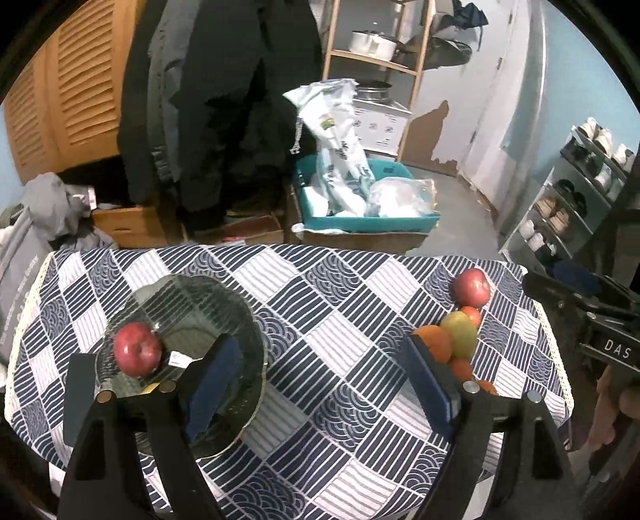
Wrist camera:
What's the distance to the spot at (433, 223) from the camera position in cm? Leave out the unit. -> 58.6
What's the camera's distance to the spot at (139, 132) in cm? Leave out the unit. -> 38.6
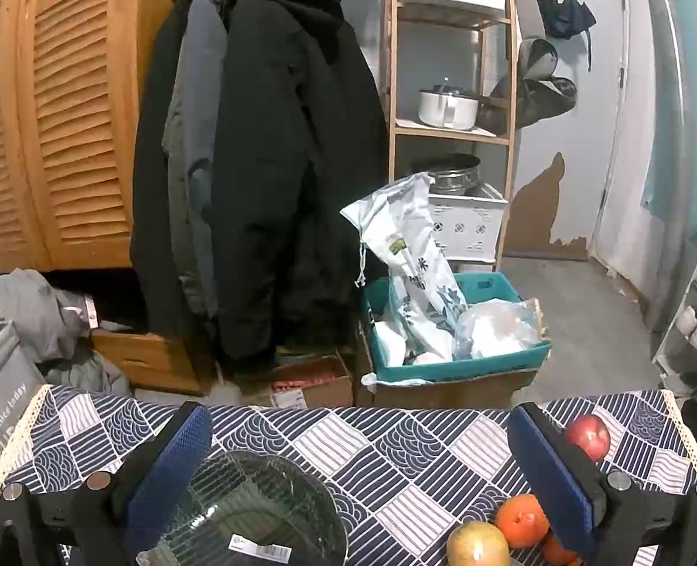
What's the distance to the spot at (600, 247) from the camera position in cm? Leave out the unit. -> 163.9
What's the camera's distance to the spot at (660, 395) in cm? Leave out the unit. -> 42.9
